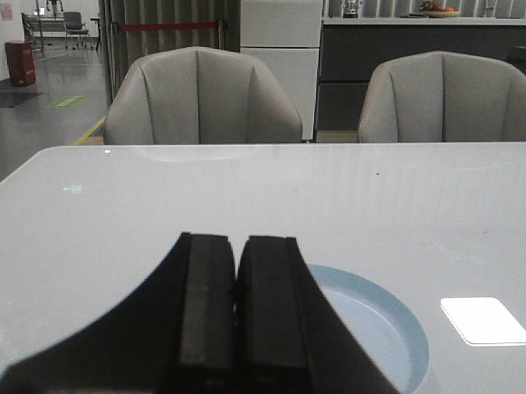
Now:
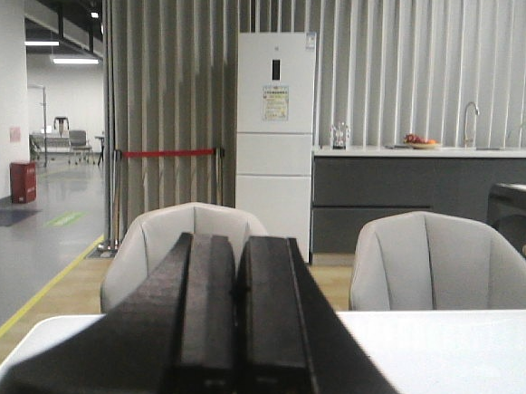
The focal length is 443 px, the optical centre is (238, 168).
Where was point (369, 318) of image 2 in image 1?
[377, 149]
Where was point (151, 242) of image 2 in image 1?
[152, 84]
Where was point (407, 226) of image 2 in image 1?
[423, 65]
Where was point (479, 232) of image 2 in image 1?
[498, 70]
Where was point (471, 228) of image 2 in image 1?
[491, 65]
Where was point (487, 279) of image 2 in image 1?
[502, 116]
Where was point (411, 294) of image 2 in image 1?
[421, 134]
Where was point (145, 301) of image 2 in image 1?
on the gripper
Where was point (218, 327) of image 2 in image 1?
on the gripper
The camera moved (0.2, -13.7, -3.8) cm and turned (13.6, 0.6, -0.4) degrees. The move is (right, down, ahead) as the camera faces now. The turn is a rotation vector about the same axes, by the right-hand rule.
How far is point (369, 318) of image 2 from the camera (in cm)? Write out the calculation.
Match in image 1: (377, 149)
Lens distortion: small
Corrected for the turn = (377, 149) rotated by (-13.6, -0.6, 0.4) degrees = (374, 256)
Parallax in y = 256 - 318 = -62 px
Pixels from centre = 256 - 168 = 88 px
Depth = (focal length × move down - pixels from centre × move ahead) / parallax = (443 × (-13.7) - 88 × (-3.8)) / (-62) = (-6069.1 - (-334.4)) / (-62) = -5734.7 / (-62) = 92.5 cm
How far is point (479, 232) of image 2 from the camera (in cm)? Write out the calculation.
Match in image 1: (498, 70)
Lens distortion: small
Corrected for the turn = (498, 70) rotated by (-13.6, -0.6, 0.4) degrees = (486, 179)
Parallax in y = 179 - 232 = -53 px
Pixels from centre = 179 - 168 = 11 px
Depth = (focal length × move down - pixels from centre × move ahead) / parallax = (443 × (-13.7) - 11 × (-3.8)) / (-53) = (-6069.1 - (-41.8)) / (-53) = -6027.3 / (-53) = 113.7 cm
